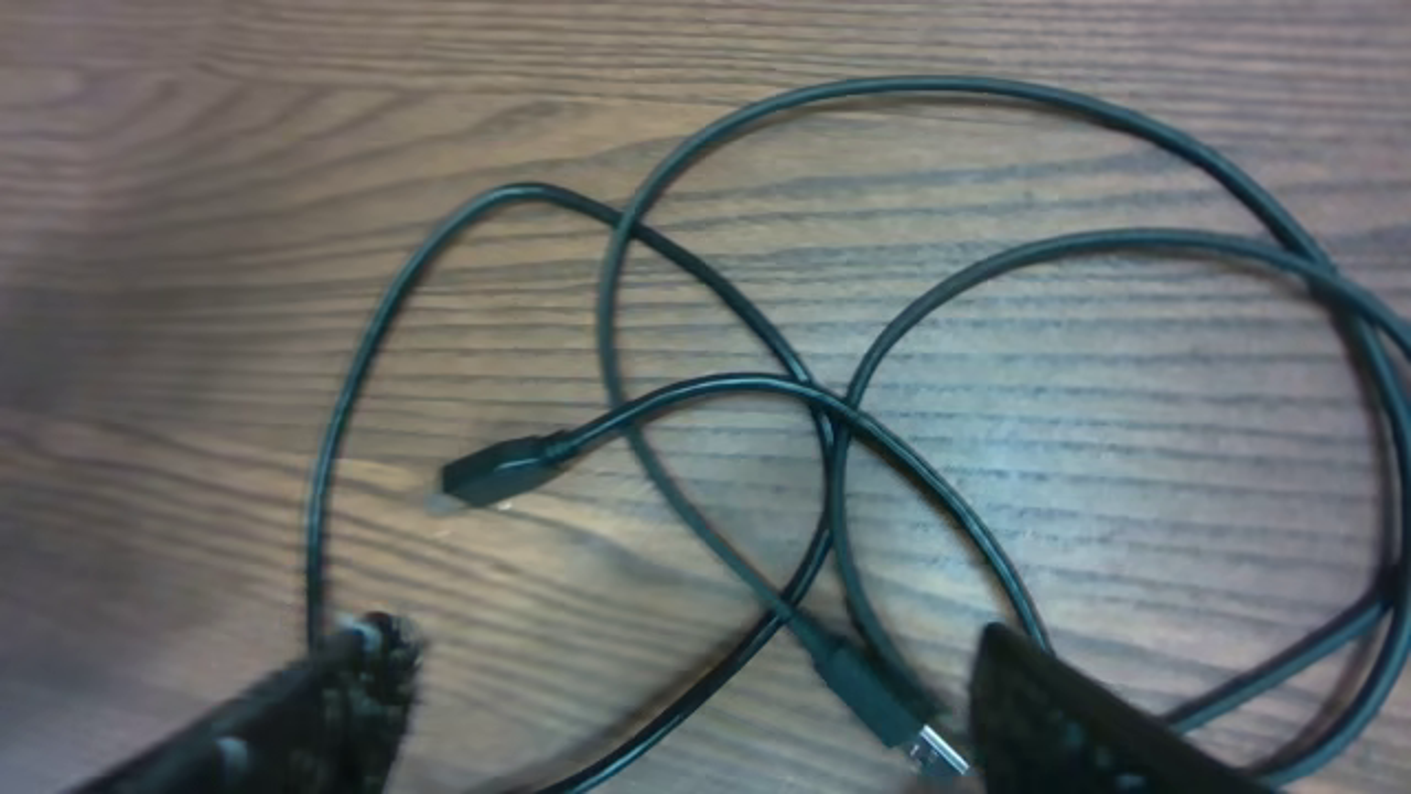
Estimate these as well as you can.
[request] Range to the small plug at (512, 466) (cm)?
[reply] 18.8cm
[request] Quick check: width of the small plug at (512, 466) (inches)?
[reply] 0.6in
